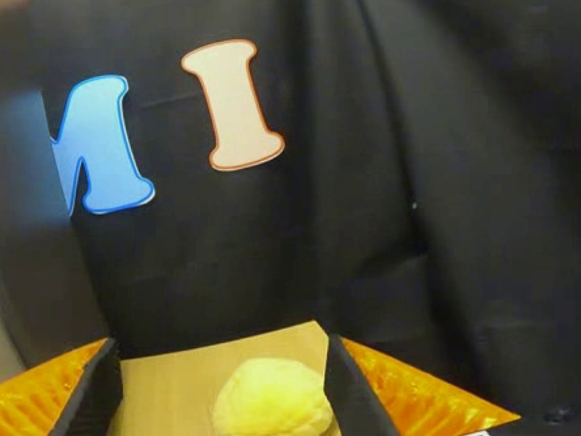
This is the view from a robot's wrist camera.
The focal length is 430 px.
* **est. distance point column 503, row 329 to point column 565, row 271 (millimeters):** 161
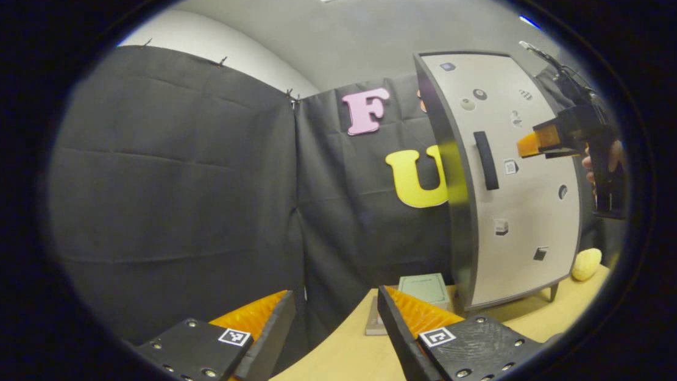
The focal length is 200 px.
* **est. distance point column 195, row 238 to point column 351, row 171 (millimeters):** 829
